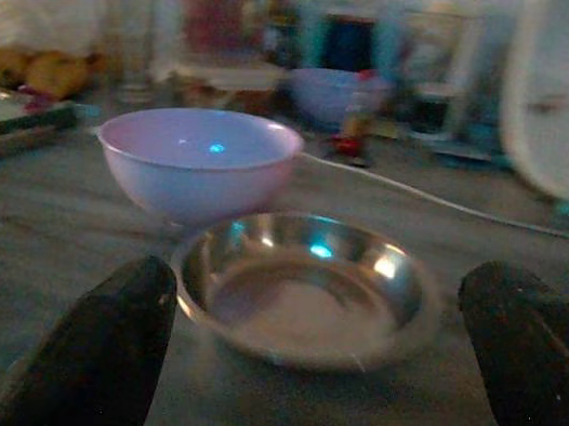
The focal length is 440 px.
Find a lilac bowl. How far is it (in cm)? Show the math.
Pixel: (171, 181)
Edges: (109, 167), (292, 167)
Size in the image = 292 − 109 = 183 px
Physical size ≈ 11.5 cm
Depth = focal length × physical size / size in the image = 440 × 11.5 / 183 = 27.7 cm
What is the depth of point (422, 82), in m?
0.588
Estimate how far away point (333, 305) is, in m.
0.235
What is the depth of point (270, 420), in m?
0.172
